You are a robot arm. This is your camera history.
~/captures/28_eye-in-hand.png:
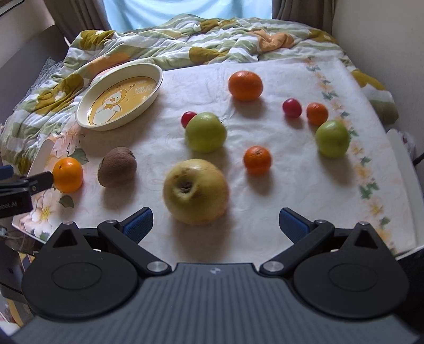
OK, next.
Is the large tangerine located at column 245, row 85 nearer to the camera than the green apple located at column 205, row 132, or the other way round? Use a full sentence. Looking at the green apple located at column 205, row 132 and the large tangerine located at column 245, row 85, the camera sits closer to the green apple.
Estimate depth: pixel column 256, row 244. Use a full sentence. The distance from the camera to pixel column 256, row 244 is 20 centimetres.
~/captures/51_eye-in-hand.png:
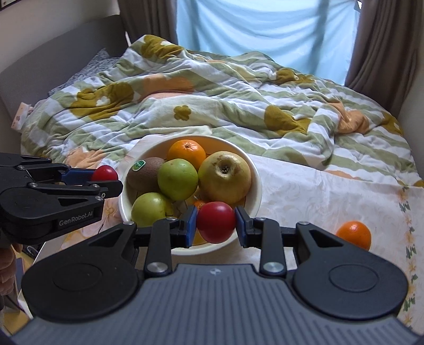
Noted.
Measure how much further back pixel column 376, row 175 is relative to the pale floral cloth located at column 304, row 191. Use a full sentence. Seen from the camera, pixel column 376, row 175 lies further off than the pale floral cloth located at column 304, row 191 by about 19 centimetres.
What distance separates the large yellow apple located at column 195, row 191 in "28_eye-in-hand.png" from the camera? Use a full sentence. From where the picture was taken, the large yellow apple located at column 195, row 191 in "28_eye-in-hand.png" is about 18 centimetres away.
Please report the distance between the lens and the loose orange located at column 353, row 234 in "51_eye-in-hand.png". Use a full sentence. The distance between the lens and the loose orange located at column 353, row 234 in "51_eye-in-hand.png" is 19 centimetres.
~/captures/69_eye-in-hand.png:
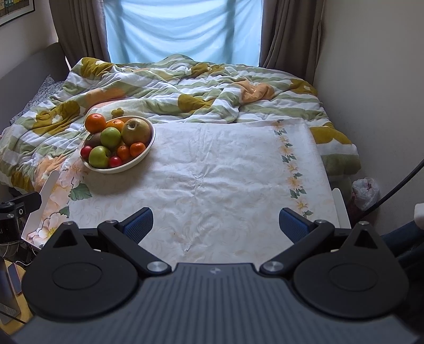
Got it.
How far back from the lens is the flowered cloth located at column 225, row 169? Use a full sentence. In camera coordinates, the flowered cloth located at column 225, row 169 has a depth of 42 centimetres.
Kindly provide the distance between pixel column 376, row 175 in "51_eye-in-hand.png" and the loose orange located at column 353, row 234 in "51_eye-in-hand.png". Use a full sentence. The vector from pixel column 376, row 175 in "51_eye-in-hand.png" to the loose orange located at column 353, row 234 in "51_eye-in-hand.png" has a length of 45 centimetres.
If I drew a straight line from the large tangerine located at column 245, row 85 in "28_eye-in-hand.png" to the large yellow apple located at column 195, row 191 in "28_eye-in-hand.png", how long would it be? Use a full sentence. The actual distance between the large tangerine located at column 245, row 85 in "28_eye-in-hand.png" and the large yellow apple located at column 195, row 191 in "28_eye-in-hand.png" is close to 20 centimetres.
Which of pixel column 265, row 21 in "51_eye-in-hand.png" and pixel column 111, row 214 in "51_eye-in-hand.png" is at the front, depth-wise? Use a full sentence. From the camera's viewpoint, the closer of pixel column 265, row 21 in "51_eye-in-hand.png" and pixel column 111, row 214 in "51_eye-in-hand.png" is pixel column 111, row 214 in "51_eye-in-hand.png".
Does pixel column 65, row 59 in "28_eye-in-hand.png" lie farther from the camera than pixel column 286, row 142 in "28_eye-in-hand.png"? yes
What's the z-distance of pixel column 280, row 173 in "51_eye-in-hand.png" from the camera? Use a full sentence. The estimated depth of pixel column 280, row 173 in "51_eye-in-hand.png" from the camera is 31 centimetres.
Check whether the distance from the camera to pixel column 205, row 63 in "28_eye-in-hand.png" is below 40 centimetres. no
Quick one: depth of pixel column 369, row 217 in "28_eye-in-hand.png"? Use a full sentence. The depth at pixel column 369, row 217 in "28_eye-in-hand.png" is 19 centimetres.
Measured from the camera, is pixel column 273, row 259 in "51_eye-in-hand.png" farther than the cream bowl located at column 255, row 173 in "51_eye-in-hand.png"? no
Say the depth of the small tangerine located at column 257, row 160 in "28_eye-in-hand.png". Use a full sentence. The camera is separated from the small tangerine located at column 257, row 160 in "28_eye-in-hand.png" by 23 centimetres.
